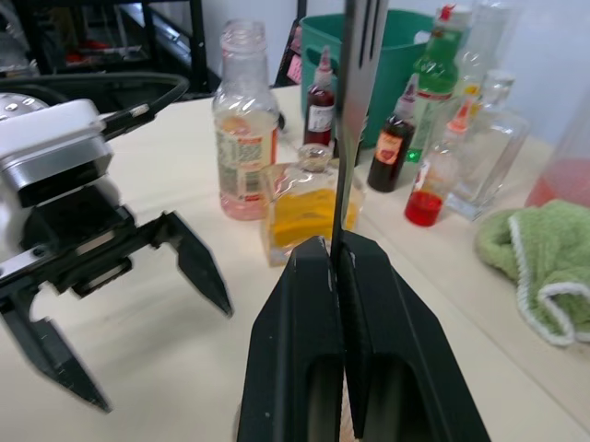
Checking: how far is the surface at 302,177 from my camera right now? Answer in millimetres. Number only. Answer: 320
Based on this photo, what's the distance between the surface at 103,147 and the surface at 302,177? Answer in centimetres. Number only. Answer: 19.2
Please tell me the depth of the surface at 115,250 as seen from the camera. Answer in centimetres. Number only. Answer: 20.1
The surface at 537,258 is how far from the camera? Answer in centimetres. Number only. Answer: 32.5
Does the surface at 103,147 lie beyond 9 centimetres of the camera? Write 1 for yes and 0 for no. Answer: 1
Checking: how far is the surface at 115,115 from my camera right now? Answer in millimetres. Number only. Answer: 168
